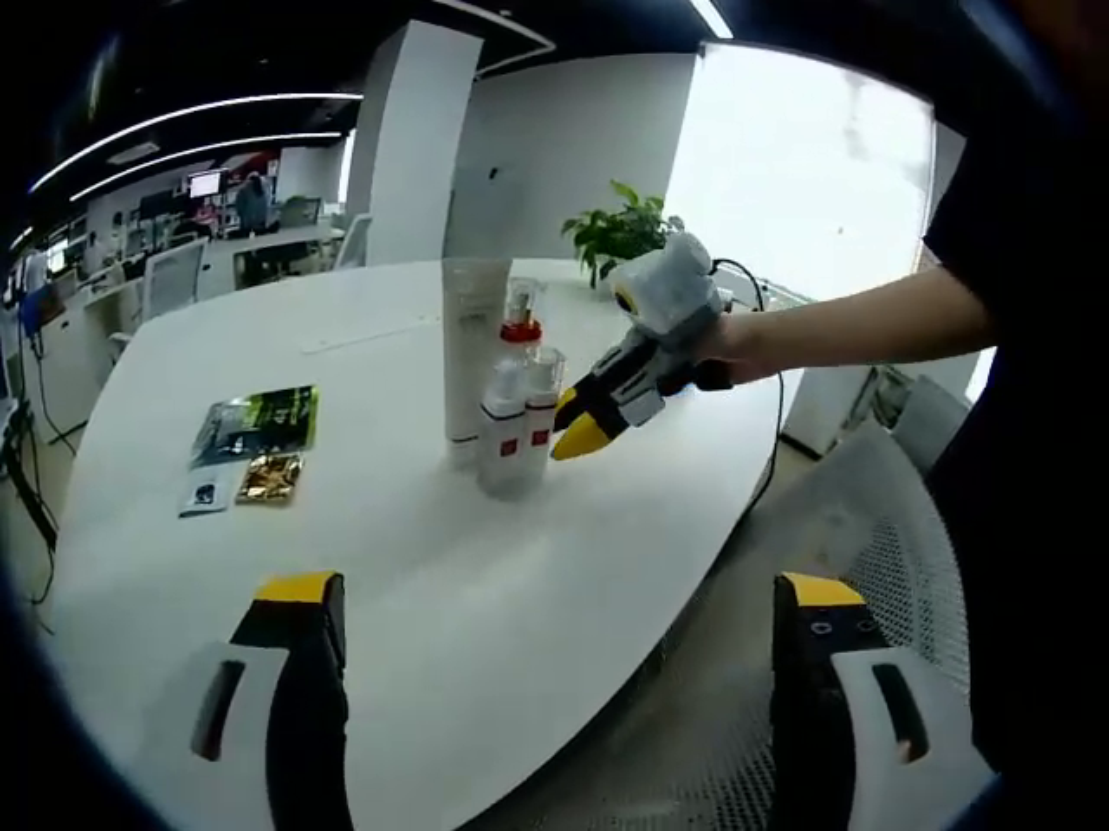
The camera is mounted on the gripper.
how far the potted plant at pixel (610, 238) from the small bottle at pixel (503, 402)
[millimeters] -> 874
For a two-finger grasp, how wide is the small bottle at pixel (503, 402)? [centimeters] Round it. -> 3
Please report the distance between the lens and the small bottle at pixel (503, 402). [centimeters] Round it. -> 26
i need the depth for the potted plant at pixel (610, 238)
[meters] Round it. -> 0.96
